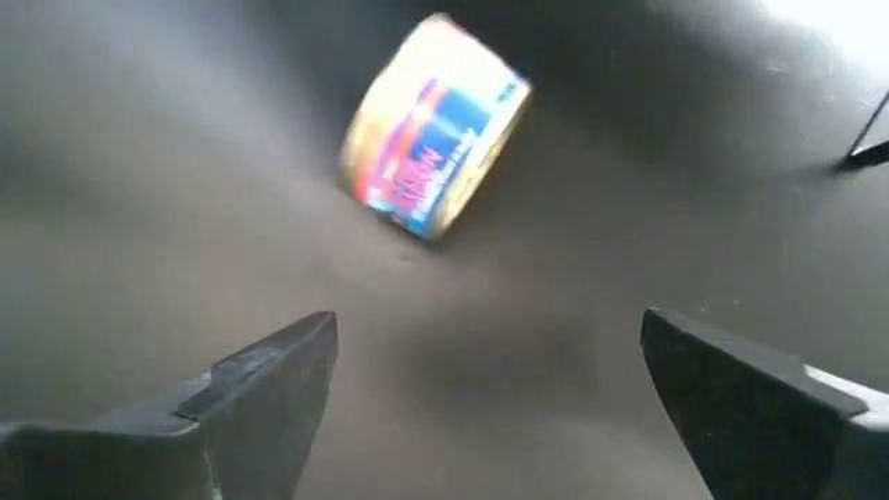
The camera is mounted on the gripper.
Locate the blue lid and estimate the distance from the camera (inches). I'd need a view that shows the blue lid, and this one doesn't.
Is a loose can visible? yes
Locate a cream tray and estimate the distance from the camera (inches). I can't see the cream tray here.
